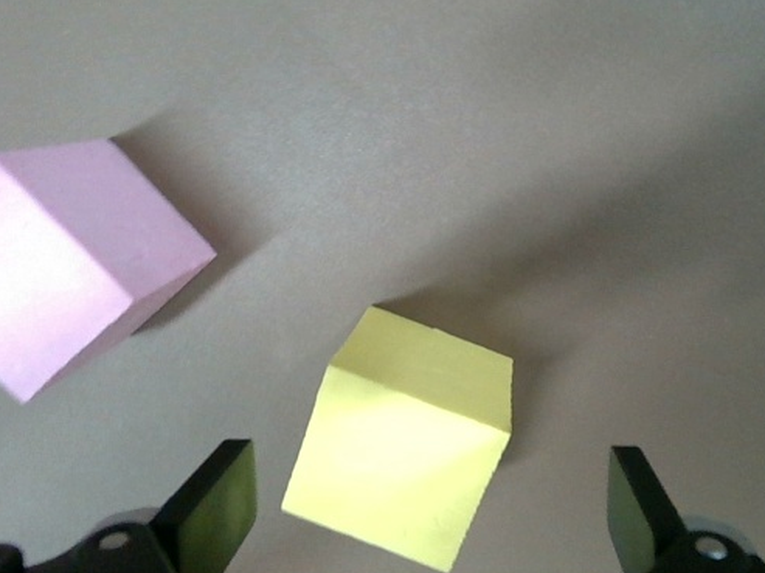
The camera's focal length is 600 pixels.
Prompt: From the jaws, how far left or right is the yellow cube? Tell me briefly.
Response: Taken left-right from the claw, the yellow cube is located 0.5 in left.

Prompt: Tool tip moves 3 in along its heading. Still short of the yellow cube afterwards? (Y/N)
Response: N

